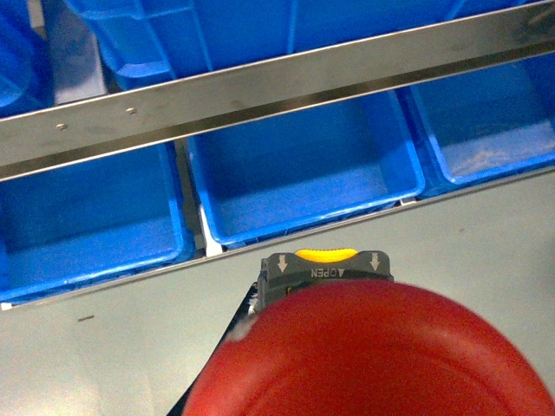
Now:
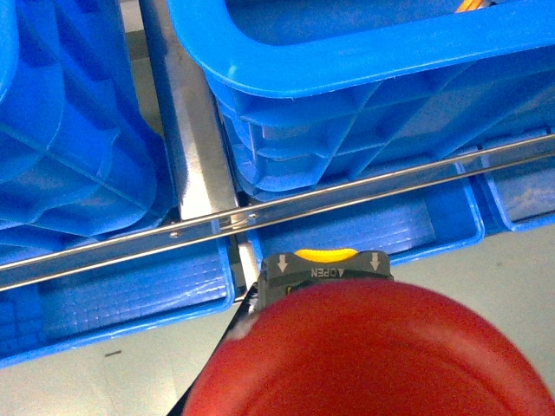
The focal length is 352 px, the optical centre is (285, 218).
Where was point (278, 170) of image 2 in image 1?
[133, 54]
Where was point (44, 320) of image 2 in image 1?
[11, 277]
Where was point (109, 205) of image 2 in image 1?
out of view
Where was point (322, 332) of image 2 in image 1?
on the gripper
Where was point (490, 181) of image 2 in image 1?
[431, 136]
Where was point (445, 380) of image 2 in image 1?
on the gripper
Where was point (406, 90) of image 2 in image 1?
out of view
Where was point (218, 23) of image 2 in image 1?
out of view
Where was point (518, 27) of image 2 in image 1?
out of view
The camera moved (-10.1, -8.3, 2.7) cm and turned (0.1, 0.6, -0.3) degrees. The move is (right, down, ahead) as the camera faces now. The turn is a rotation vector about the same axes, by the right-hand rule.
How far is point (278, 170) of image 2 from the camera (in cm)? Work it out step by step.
Same point in image 1: (133, 54)
Lens distortion: small
With the camera's turn undone = (133, 54) rotated by (-0.1, -0.6, 0.3) degrees = (130, 53)
Disparity in x = 130 − 278 = -148 px
Pixels from centre = 130 − 285 = -155 px
Depth = (focal length × move right − pixels from centre × move ahead) ÷ disparity = (352 × (-10.1) − (-155) × 2.7) ÷ (-148) = (-3555.2 − (-418.5)) ÷ (-148) = -3136.7 ÷ (-148) = 21.2 cm
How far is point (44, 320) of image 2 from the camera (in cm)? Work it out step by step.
Same point in image 1: (11, 277)
Lens distortion: small
With the camera's turn undone = (11, 277) rotated by (-0.1, -0.6, 0.3) degrees = (5, 277)
Disparity in y = 277 − 320 = -43 px
Pixels from centre = 277 − 218 = 59 px
Depth = (focal length × move down − pixels from centre × move ahead) ÷ disparity = (352 × (-8.3) − 59 × 2.7) ÷ (-43) = (-2921.6 − 159.3) ÷ (-43) = -3080.9 ÷ (-43) = 71.6 cm
